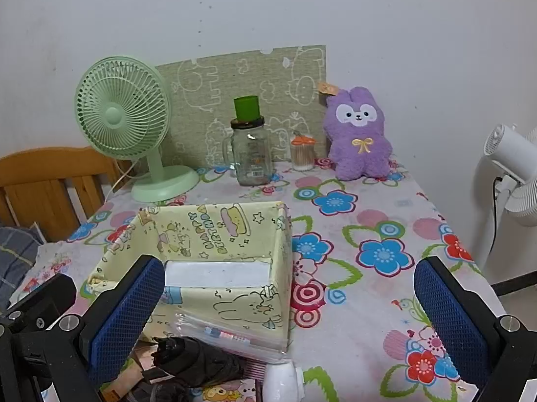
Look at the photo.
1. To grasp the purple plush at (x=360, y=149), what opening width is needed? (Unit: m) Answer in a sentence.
The real-world width of the purple plush at (x=360, y=149) is close to 0.117 m.
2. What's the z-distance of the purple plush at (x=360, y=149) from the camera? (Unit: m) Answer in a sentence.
From the viewpoint of this photo, the purple plush at (x=360, y=149) is 0.605 m away.
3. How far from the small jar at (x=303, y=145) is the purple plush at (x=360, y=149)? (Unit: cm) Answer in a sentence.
The estimated distance from the small jar at (x=303, y=145) to the purple plush at (x=360, y=149) is 12.5 cm.
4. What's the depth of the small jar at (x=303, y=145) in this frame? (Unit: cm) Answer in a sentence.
The camera sees the small jar at (x=303, y=145) at a depth of 65.4 cm.
